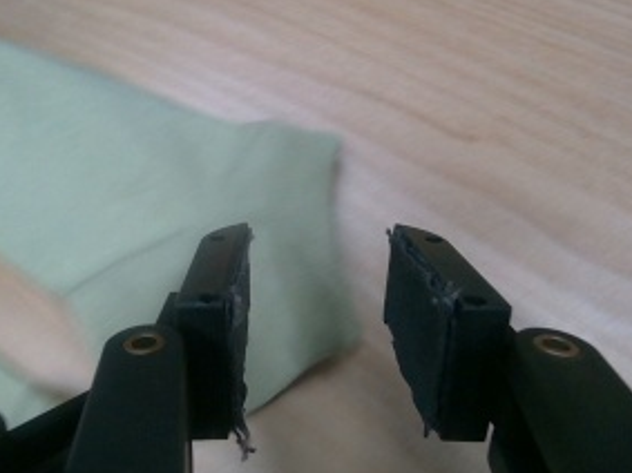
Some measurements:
From where this photo was taken, how far away is the surface at (577, 143), in centimeters? A rough figure will do. Spell it out.
Answer: sixteen centimetres
Please report the distance between the lens and the surface at (481, 400). Measure in centimeters. A rough figure will do. Spell it out.
Answer: eight centimetres
Quick one: how much further out is the surface at (543, 141) than the surface at (320, 391), in centimeters? A rough figure will do. Spell it out.
Answer: three centimetres
I'd like the distance from the camera to the surface at (208, 88). Measure in centimeters. A rough figure will do. Spell it out.
Answer: seventeen centimetres
How far is the surface at (481, 400) to the surface at (208, 88), in centimeters? A rough figure will do. Spell it out.
Answer: thirteen centimetres
Based on this photo, what's the distance between the surface at (543, 141) and the surface at (320, 391), in centimeters? A rough figure will do. Spell it out.
Answer: ten centimetres
